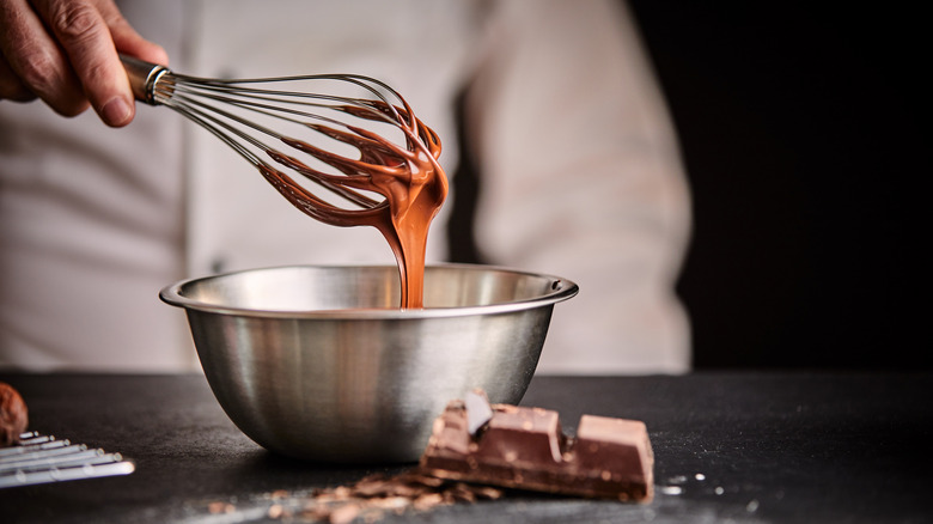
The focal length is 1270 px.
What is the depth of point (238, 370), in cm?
56.6
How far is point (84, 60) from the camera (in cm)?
66.0
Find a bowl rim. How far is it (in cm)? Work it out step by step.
Pixel: (371, 314)
Edges: (163, 299), (579, 288)
Apparent size = √((579 - 163)² + (299 - 288)²) = 416 px
Physical size ≈ 18.7 cm
Distance from the camera = focal length × physical size / apparent size = 1270 × 18.7 / 416 = 57.1 cm
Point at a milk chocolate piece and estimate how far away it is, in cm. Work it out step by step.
Pixel: (543, 454)
Edges: (428, 442), (653, 463)
Apparent size = √((653 - 428)² + (463 - 442)²) = 226 px
Physical size ≈ 9.5 cm
Distance from the camera = focal length × physical size / apparent size = 1270 × 9.5 / 226 = 53.4 cm
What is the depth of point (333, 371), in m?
0.551
